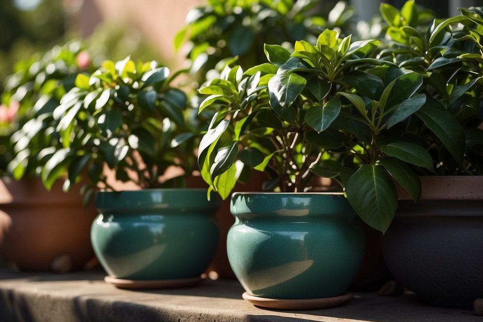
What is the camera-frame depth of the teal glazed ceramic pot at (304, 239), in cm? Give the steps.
Edge pixels: (226, 244), (365, 244)
True span parallel to the image plane ≈ 31.9 cm
Apparent span = 365 - 226 = 139 px
Focal length ≈ 560 px
Distance = focal length * true span / apparent span = 560 * 31.9 / 139 = 128.5 cm
